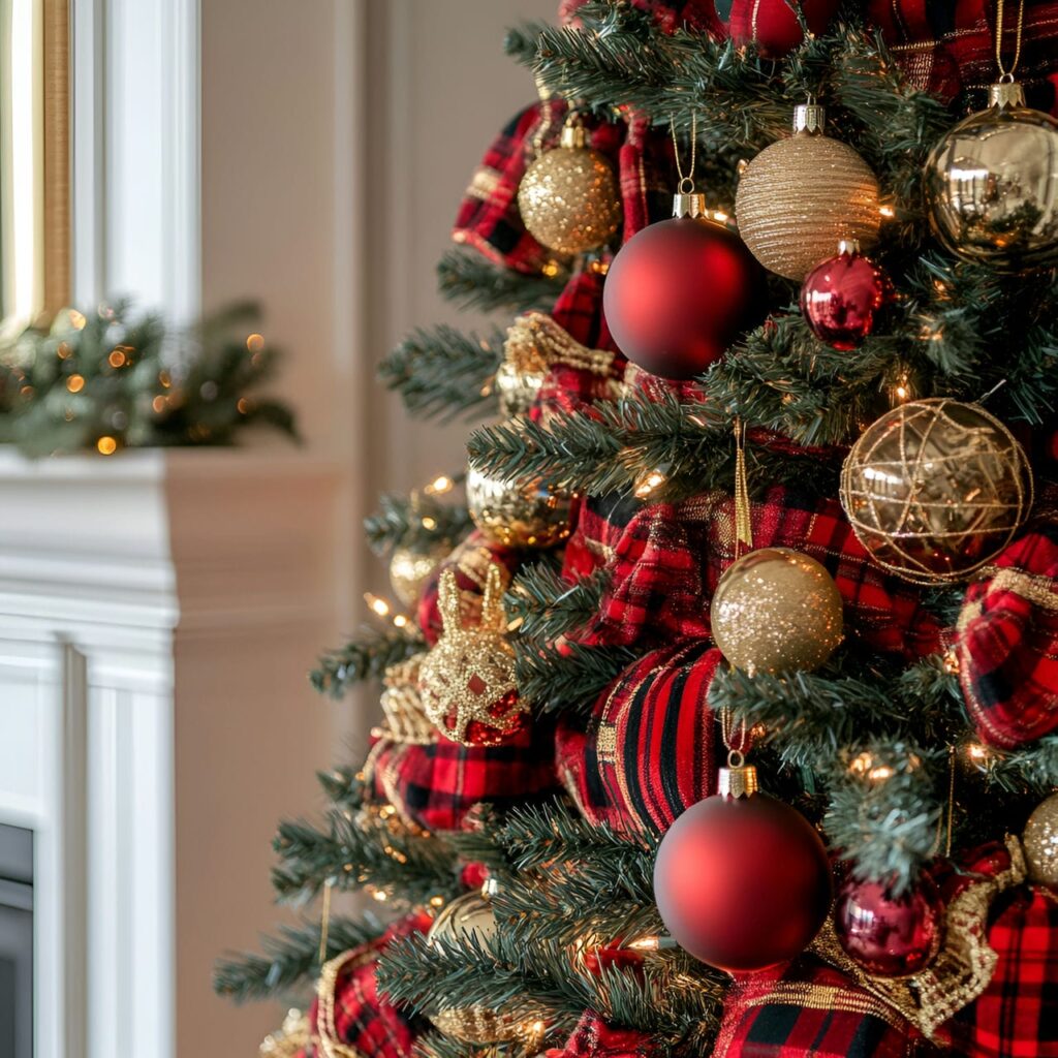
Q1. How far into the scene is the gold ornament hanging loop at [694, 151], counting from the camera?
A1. 851 millimeters

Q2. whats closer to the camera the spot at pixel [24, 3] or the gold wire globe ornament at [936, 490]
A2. the gold wire globe ornament at [936, 490]

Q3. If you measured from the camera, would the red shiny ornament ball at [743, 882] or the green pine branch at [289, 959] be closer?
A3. the red shiny ornament ball

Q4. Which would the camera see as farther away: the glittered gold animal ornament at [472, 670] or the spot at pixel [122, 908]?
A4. the spot at pixel [122, 908]

